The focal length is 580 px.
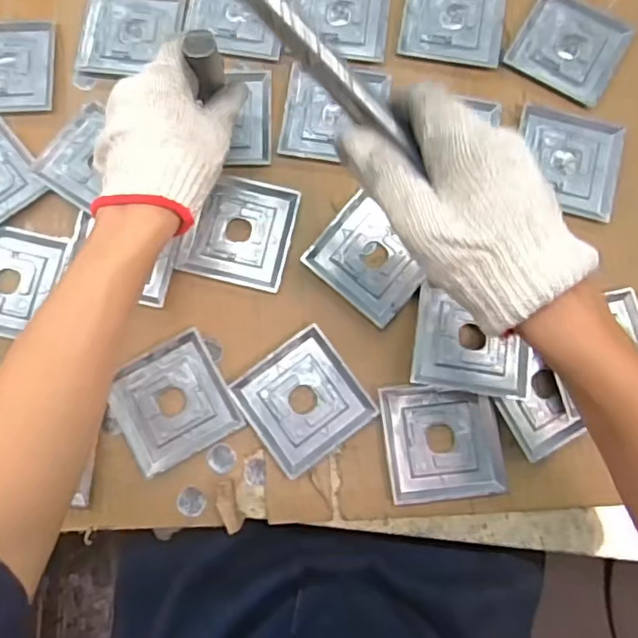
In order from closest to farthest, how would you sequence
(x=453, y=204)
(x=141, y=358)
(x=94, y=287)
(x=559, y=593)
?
(x=453, y=204), (x=94, y=287), (x=141, y=358), (x=559, y=593)

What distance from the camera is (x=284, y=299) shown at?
1.578 feet

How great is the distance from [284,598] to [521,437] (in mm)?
225

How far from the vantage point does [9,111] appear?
0.486 meters

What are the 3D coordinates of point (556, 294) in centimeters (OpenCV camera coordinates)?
(11.1, -1.3, 27.8)

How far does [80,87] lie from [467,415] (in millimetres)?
441

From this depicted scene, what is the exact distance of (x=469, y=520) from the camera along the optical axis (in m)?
0.474

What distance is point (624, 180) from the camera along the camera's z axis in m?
0.502

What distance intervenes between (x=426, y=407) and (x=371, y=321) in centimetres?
8.0

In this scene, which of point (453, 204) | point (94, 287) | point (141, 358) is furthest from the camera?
point (141, 358)

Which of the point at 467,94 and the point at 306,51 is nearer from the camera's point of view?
the point at 306,51

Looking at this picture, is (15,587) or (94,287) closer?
(15,587)

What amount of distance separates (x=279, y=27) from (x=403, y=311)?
0.839 feet

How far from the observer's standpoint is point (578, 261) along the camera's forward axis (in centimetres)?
28.7

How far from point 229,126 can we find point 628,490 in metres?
0.341

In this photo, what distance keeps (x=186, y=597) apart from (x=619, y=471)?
1.091 feet

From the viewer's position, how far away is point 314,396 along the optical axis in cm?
47.4

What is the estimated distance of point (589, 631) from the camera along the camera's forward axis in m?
1.140

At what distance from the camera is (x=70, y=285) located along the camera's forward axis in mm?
341

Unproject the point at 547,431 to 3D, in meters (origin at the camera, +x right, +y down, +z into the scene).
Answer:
(0.176, 0.085, 0.471)

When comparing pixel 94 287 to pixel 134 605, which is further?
pixel 134 605

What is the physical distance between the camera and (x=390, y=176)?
0.960 ft

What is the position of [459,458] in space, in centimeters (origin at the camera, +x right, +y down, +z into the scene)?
(10.9, 10.8, 47.3)
